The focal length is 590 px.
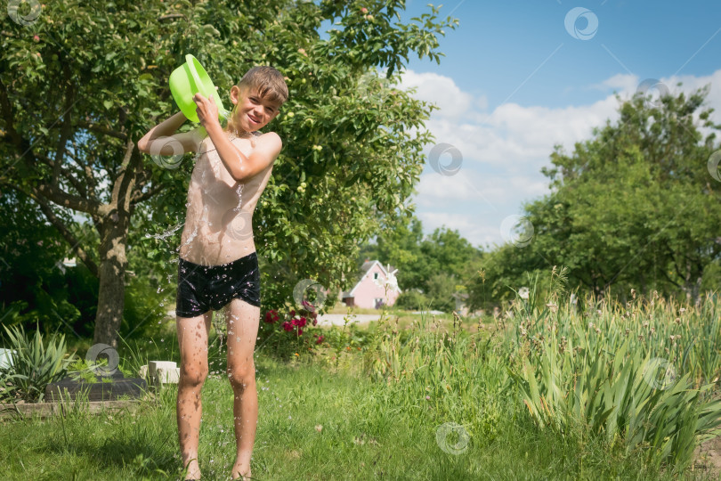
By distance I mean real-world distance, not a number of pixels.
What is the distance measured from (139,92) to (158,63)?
44 cm

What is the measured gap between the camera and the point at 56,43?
6191 millimetres

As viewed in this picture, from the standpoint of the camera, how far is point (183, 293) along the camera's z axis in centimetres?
275

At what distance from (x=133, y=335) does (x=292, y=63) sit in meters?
6.24

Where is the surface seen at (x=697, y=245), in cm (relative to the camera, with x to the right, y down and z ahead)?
(1081, 16, 1905)

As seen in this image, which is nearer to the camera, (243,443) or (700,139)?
(243,443)

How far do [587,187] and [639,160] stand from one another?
559cm

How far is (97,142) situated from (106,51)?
453 centimetres

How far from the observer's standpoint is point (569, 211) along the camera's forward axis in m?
21.2

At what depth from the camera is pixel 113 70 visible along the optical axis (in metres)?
6.01

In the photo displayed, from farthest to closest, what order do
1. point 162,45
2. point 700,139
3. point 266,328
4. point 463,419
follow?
point 700,139, point 266,328, point 162,45, point 463,419

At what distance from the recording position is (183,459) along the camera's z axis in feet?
9.00

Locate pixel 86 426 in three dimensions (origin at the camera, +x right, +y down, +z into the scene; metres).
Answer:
(-1.76, 1.20, 3.83)

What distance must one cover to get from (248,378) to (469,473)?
1270 mm

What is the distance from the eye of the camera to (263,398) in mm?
4914

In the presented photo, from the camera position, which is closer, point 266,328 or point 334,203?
point 334,203

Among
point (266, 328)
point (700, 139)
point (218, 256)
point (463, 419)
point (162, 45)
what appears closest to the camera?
point (218, 256)

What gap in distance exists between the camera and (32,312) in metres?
9.22

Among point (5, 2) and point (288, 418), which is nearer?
point (288, 418)

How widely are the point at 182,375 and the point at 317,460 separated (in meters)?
1.03

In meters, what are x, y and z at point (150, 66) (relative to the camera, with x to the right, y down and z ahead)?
(-2.33, -1.93, 6.59)

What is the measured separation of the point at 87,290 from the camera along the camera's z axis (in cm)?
1061

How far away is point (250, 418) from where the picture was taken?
2.80 meters
